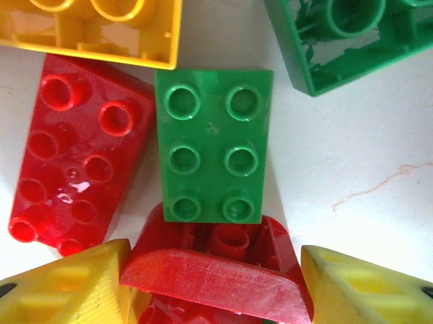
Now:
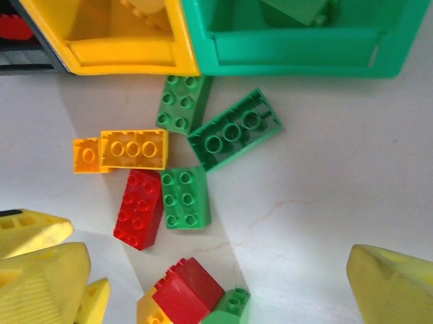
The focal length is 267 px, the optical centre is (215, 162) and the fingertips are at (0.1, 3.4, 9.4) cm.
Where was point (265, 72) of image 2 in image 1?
out of view
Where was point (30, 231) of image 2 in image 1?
out of view
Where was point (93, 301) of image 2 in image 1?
out of view
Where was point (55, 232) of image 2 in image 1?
out of view
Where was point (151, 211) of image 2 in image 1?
[123, 182]
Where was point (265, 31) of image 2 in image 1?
out of view
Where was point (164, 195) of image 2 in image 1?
[166, 143]
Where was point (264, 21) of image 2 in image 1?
out of view
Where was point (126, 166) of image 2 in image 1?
[29, 44]
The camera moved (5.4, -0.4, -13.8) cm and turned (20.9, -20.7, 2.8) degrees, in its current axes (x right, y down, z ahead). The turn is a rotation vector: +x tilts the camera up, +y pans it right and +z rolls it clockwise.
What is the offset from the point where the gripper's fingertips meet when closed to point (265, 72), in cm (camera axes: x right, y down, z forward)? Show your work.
In image 1: out of view, so can't triangulate
Depth ≈ 17.0 cm
Right of the camera = (x - centre x) × depth / focal length = (265 - 215) × 17.0 / 267 = 3.2 cm
Down from the camera = (y - centre y) × depth / focal length = (72 - 162) × 17.0 / 267 = -5.7 cm
From the fingertips = (right, down, depth) - fingertips = (3.2, -5.7, 17.0) - (0.1, 3.4, 9.4) = (3.1, -9.1, 7.6) cm
Between the fingers? no
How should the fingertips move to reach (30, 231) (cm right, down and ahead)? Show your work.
In image 1: out of view, so can't triangulate
Depth ≈ 19.2 cm
Right of the camera ≈ -13.5 cm
Down from the camera ≈ 5.1 cm
From the fingertips = (right, down, depth) - fingertips = (-13.5, 5.1, 19.2) - (0.1, 3.4, 9.4) = (-13.6, 1.7, 9.8) cm
Between the fingers? no
